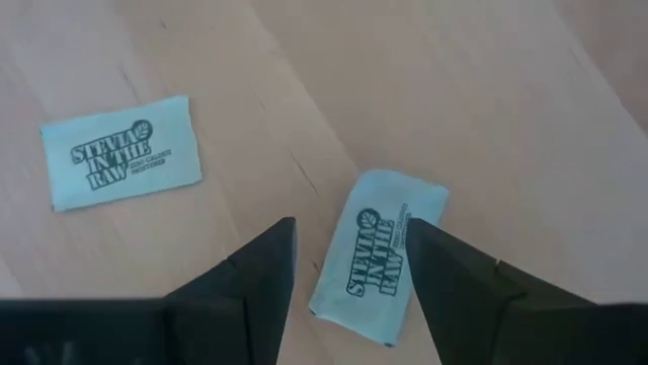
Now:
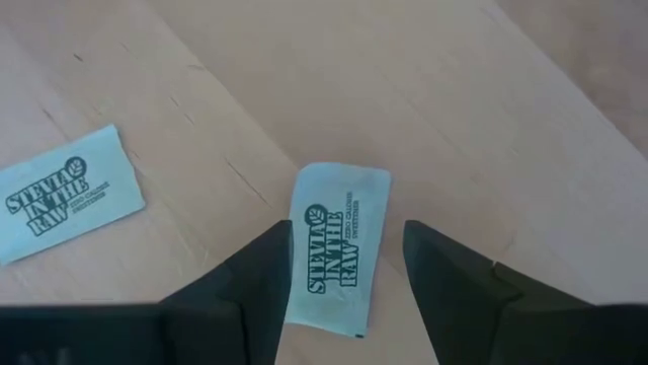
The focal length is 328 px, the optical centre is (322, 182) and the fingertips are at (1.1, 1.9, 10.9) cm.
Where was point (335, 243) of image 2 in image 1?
[382, 250]
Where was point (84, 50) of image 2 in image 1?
[168, 18]
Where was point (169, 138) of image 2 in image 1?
[237, 119]
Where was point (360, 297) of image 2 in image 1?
[396, 307]
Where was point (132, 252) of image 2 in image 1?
[180, 223]
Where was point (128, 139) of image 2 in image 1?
[196, 113]
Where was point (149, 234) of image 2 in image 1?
[199, 208]
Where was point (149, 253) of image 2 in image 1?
[196, 227]
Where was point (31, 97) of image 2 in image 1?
[112, 56]
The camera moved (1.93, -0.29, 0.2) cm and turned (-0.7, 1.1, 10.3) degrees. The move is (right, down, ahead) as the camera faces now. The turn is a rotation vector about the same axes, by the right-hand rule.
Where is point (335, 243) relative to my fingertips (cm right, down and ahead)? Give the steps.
In image 1: (382, 250)
Lens distortion: small
Corrected for the turn = (382, 250) rotated by (0.7, -1.1, -10.3) degrees = (386, 234)
Parallax in x = 386 - 335 = 51 px
Pixels from centre = 386 - 322 = 64 px
Depth = (focal length · move right - pixels from centre · move ahead) / parallax = (328 · 1.93 - 64 · 0.2) / 51 = (633.04 - 12.8) / 51 = 620.24 / 51 = 12.2 cm
Right of the camera = (x - centre x) · depth / focal length = (335 - 322) · 12.2 / 328 = 0.5 cm
Down from the camera = (y - centre y) · depth / focal length = (243 - 182) · 12.2 / 328 = 2.3 cm
From the fingertips = (right, down, depth) - fingertips = (0.5, 2.3, 12.2) - (1.1, 1.9, 10.9) = (-0.6, 0.4, 1.3) cm
Between the fingers? maybe
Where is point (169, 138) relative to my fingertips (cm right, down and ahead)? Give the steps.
In image 1: (237, 119)
Lens distortion: small
Corrected for the turn = (237, 119) rotated by (0.7, -1.1, -10.3) degrees = (220, 131)
Parallax in x = 220 - 169 = 51 px
Pixels from centre = 220 - 322 = -102 px
Depth = (focal length · move right - pixels from centre · move ahead) / parallax = (328 · 1.93 - (-102) · 0.2) / 51 = (633.04 - (-20.4)) / 51 = 653.44 / 51 = 12.8 cm
Right of the camera = (x - centre x) · depth / focal length = (169 - 322) · 12.8 / 328 = -6.0 cm
Down from the camera = (y - centre y) · depth / focal length = (138 - 182) · 12.8 / 328 = -1.7 cm
From the fingertips = (right, down, depth) - fingertips = (-6.0, -1.7, 12.8) - (1.1, 1.9, 10.9) = (-7.1, -3.6, 1.9) cm
Between the fingers? no
